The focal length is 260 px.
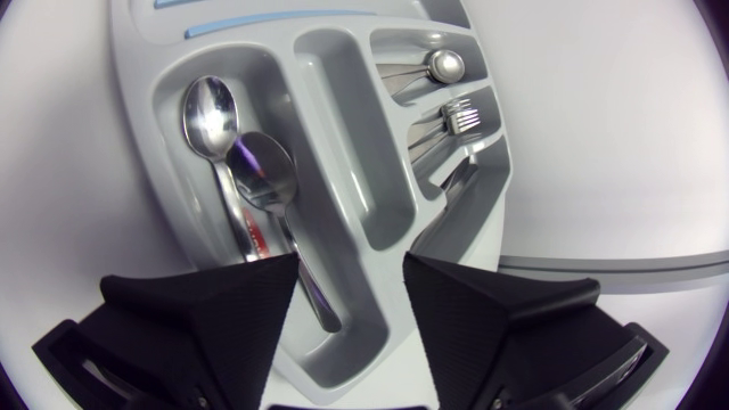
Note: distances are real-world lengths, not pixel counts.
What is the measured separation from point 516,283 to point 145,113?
0.442 feet

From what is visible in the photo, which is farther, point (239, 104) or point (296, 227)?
point (296, 227)

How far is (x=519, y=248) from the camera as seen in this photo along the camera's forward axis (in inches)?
26.45

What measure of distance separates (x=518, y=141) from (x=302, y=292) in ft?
2.017

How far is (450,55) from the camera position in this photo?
0.877 feet

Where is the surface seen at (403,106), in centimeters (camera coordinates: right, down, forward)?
(3.1, -5.3, 15.3)

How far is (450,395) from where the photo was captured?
0.069 metres

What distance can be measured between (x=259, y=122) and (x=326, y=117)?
45 millimetres

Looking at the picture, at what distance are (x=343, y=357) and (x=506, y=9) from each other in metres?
0.654

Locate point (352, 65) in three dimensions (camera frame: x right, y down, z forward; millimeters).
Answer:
(-1, -72, 135)

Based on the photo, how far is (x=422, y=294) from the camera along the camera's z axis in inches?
3.70

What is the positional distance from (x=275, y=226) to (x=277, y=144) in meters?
0.044

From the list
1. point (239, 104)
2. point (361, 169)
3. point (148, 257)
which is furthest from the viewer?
point (361, 169)

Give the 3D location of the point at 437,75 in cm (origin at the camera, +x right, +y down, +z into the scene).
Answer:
(9.5, -13.2, 26.3)

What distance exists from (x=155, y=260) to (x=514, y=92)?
0.661 meters

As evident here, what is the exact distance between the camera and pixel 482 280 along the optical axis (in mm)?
67

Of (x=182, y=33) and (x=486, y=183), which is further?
(x=486, y=183)

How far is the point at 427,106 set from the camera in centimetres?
21.5

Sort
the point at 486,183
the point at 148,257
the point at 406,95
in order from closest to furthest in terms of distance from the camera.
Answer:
the point at 148,257, the point at 406,95, the point at 486,183

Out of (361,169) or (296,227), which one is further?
(361,169)

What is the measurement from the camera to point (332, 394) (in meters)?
0.120

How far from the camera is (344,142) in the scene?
160mm

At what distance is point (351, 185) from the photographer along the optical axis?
166 millimetres
